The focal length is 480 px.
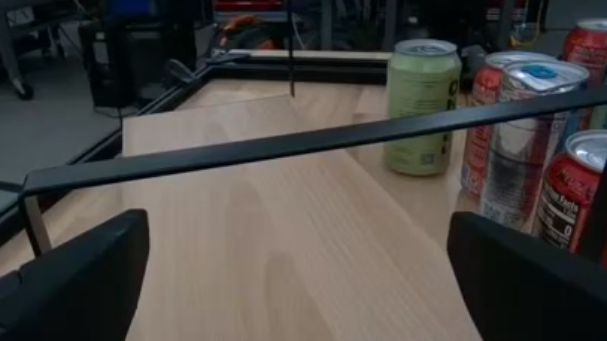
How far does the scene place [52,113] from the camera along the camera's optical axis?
10.095 feet

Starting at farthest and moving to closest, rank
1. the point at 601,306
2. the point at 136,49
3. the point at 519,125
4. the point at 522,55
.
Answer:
the point at 136,49 > the point at 522,55 > the point at 519,125 > the point at 601,306

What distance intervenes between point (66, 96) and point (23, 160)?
106.5cm

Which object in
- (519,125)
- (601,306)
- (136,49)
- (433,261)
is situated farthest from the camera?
(136,49)

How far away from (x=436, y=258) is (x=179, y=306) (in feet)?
0.524

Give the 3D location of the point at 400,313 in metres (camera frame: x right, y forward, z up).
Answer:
(0.052, 0.270, -0.077)

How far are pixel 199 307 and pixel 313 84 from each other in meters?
0.553

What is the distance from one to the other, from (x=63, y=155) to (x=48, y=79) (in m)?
1.621

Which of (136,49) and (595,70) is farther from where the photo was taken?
(136,49)

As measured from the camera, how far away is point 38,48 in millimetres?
3859

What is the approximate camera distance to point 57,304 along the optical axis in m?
0.066

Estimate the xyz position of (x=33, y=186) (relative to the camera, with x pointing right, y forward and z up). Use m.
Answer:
(-0.072, 0.122, -0.004)

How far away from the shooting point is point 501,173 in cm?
39.7

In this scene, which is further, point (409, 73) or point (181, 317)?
point (409, 73)

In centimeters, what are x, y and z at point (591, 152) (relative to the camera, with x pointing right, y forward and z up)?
(15.0, 26.6, 1.0)

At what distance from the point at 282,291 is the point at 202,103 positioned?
1.554ft

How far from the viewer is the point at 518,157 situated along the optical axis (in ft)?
1.262

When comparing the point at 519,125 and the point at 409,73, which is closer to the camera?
the point at 519,125

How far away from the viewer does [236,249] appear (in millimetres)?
320

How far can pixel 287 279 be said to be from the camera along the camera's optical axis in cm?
29.4

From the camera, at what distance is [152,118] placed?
53.5 cm

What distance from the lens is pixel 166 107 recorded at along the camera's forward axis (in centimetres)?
66.9

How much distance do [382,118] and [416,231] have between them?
0.320 m
